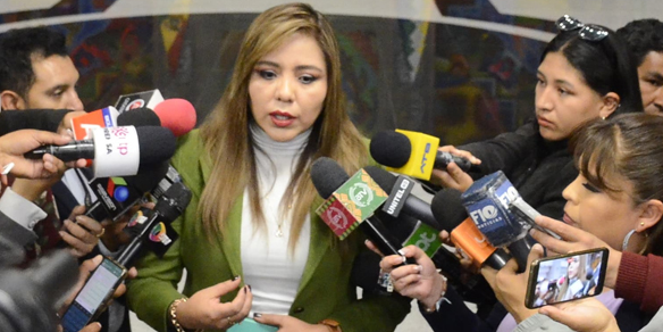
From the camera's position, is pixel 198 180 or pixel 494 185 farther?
pixel 198 180

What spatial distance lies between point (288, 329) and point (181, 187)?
347 mm

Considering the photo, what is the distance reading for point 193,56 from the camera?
28.6 feet

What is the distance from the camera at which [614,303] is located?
2.31 meters

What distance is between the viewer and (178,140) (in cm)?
264

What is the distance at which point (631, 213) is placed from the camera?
231cm

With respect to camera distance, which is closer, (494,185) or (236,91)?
(494,185)

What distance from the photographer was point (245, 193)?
8.21 ft

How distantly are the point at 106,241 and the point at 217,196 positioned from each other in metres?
0.24

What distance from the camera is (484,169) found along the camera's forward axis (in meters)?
2.80

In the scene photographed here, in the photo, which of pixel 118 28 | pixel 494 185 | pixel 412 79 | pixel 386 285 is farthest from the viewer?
pixel 118 28

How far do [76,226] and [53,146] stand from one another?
16cm

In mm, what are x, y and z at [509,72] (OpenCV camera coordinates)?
(1186, -625, 8384)

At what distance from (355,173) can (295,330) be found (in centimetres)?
35

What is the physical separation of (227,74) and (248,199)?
18.6 ft

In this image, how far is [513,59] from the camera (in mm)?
8820

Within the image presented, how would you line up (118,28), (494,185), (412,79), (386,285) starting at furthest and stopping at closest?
(118,28), (412,79), (386,285), (494,185)

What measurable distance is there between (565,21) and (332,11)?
7.60 m

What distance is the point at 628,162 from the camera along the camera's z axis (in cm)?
229

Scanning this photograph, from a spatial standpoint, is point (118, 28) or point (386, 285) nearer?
point (386, 285)

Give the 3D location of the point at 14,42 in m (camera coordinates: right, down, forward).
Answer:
(-0.85, -0.33, 3.31)

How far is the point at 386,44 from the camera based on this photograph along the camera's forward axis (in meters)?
9.20

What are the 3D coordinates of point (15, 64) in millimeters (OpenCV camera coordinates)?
(-832, -267, 3268)
